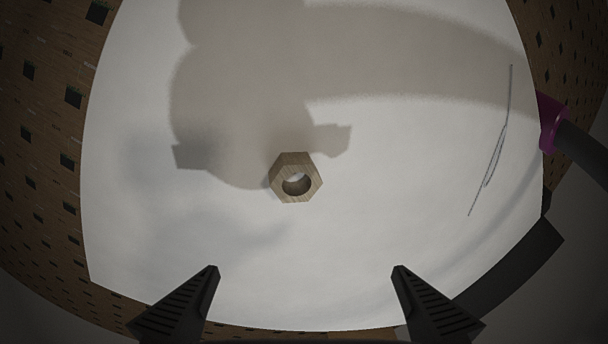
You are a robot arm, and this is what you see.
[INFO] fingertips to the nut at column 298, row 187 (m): 0.085
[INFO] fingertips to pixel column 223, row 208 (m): 0.110
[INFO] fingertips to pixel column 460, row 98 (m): 0.184
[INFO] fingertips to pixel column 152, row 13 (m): 0.160
